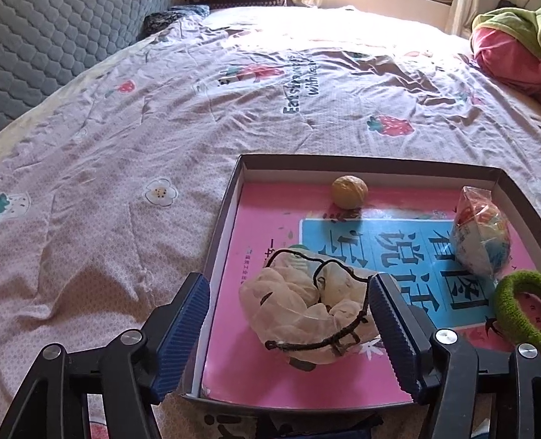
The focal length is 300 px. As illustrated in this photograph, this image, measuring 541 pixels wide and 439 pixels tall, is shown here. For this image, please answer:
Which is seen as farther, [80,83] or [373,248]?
[80,83]

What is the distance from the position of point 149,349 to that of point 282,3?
194.0 centimetres

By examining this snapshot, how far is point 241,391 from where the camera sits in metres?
0.156

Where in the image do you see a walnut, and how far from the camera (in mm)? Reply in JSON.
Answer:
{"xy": [348, 191], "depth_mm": 255}

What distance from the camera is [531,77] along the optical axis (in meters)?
0.535

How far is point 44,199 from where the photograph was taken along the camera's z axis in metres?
0.272

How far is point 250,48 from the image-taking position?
2.031 feet

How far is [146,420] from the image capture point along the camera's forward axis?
0.166 feet

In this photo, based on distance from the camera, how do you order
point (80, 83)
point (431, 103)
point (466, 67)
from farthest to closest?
point (466, 67) → point (80, 83) → point (431, 103)

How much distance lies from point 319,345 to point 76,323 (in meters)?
0.190

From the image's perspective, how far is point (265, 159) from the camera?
292 millimetres

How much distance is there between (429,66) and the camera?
0.589 m

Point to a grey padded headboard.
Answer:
(9, 30)

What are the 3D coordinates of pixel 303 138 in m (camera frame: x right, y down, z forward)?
(0.040, -0.101, 0.362)

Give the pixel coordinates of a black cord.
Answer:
[315,345]

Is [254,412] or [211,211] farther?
[211,211]

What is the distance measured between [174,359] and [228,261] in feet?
0.499

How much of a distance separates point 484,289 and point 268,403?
18.8 centimetres

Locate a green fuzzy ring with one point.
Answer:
(529, 311)

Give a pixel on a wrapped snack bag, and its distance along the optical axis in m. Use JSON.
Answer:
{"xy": [481, 238], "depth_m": 0.181}

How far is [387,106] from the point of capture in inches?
16.70

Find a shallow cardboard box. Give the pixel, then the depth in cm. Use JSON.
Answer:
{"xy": [220, 221], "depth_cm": 22.8}

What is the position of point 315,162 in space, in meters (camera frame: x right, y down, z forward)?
(0.044, -0.057, 0.289)
